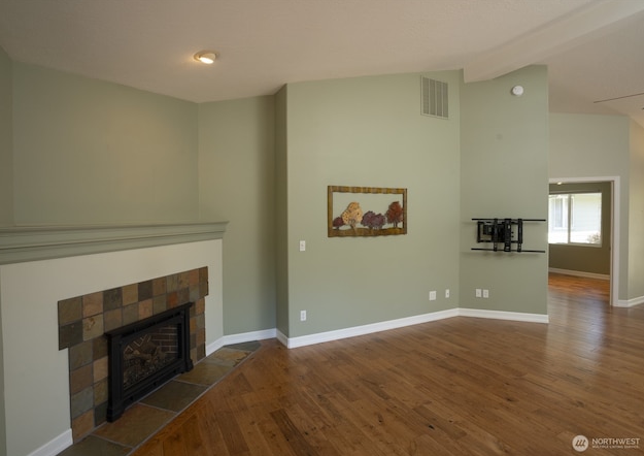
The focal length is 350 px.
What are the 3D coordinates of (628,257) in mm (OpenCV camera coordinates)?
(4734, 455, 5346)

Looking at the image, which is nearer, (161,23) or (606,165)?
(161,23)

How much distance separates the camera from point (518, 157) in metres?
4.59

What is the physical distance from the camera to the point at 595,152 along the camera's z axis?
544 cm

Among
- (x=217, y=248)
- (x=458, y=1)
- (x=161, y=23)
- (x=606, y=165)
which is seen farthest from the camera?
(x=606, y=165)

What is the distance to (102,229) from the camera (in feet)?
7.92

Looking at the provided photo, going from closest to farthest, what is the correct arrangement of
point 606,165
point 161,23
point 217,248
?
point 161,23 → point 217,248 → point 606,165

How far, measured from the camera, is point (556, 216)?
8.21 meters

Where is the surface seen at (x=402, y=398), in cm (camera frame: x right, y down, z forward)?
(63, 134, 272)

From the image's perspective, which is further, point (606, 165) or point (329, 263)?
point (606, 165)

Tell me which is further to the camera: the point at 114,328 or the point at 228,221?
the point at 228,221

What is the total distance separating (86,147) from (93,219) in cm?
56

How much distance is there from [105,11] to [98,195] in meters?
1.39

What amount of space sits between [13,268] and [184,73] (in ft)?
6.24

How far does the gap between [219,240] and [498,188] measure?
12.1 ft

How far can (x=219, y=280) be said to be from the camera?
372 cm

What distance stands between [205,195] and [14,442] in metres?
2.42

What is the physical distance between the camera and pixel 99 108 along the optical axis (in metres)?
2.78

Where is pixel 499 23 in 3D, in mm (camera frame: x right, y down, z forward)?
(1561, -1801, 3049)

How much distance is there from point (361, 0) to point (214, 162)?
218cm

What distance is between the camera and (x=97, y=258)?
2433 millimetres

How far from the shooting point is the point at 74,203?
103 inches

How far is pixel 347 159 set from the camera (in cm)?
400
